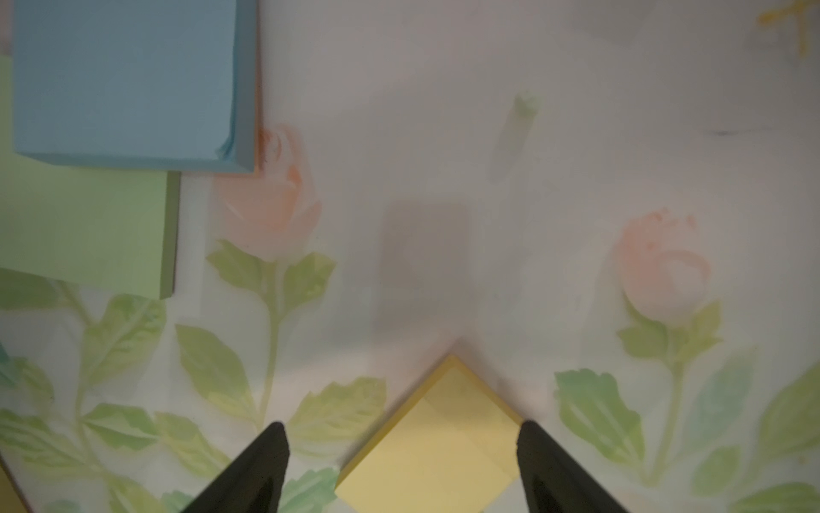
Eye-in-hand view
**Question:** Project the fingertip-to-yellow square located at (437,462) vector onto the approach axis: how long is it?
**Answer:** 0.017 m

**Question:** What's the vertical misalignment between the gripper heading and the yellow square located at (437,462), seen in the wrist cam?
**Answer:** down 0.043 m

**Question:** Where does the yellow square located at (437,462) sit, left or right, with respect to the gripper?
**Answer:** right

